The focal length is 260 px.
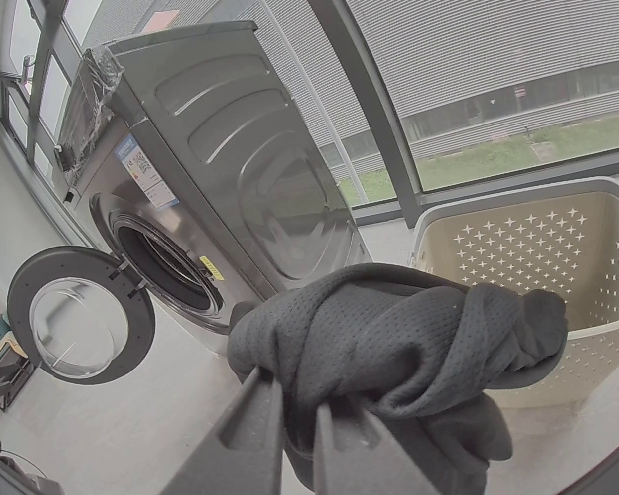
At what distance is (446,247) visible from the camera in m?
0.482

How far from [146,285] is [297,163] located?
0.577 m

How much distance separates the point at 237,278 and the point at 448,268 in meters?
0.418

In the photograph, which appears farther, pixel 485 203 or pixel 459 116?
pixel 459 116

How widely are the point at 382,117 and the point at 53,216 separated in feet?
14.330

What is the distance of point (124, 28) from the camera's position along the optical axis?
828mm

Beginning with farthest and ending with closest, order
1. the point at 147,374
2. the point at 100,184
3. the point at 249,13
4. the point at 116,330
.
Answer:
the point at 147,374 > the point at 249,13 > the point at 116,330 > the point at 100,184

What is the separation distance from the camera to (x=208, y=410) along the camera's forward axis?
2.451 ft

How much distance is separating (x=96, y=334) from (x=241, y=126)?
0.709 metres

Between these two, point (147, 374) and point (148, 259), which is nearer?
point (148, 259)

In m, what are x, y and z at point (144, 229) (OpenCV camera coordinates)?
(-0.309, -0.027, 0.428)

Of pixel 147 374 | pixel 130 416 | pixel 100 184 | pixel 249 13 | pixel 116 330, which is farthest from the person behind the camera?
pixel 147 374

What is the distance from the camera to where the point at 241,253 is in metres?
0.377

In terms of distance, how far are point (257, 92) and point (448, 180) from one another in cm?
83.4

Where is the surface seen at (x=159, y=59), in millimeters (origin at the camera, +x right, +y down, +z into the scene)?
(-207, -257, 264)

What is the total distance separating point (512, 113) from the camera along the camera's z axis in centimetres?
68.2

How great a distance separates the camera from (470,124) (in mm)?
766

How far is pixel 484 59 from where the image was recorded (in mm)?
600

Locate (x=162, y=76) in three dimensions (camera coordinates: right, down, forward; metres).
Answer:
(-0.199, -0.229, 0.271)

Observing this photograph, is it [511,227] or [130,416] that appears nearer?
[511,227]

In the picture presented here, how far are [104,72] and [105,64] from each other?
1.2 centimetres

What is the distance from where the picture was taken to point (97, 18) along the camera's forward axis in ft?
2.640

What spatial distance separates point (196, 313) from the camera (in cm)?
64.6
